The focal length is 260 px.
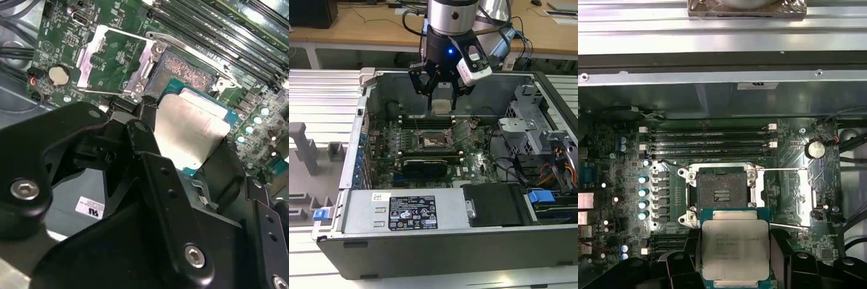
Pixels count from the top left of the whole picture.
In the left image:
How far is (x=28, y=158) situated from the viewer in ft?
0.231

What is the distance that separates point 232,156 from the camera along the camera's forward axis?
13.2 centimetres

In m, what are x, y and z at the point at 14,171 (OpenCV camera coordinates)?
(-0.031, 0.007, 0.065)

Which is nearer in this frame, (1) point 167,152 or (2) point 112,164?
(2) point 112,164

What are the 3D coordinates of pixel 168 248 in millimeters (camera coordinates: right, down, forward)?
(6, 24, 60)

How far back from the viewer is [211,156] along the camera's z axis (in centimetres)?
15.0

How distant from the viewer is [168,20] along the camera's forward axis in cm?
22.9

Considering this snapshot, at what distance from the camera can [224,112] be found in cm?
13.7

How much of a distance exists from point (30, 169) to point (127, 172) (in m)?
0.038

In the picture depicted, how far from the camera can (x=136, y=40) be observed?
24.5 centimetres

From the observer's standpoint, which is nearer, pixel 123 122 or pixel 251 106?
pixel 123 122

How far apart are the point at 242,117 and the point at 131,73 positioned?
0.129 metres

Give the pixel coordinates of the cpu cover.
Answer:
(92, 61)

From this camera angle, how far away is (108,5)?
23.2 centimetres

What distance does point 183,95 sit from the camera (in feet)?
0.435

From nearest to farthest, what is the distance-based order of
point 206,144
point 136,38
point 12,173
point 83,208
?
point 12,173 → point 206,144 → point 83,208 → point 136,38

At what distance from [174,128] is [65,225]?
0.384ft

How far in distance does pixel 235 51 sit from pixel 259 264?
21.3 cm
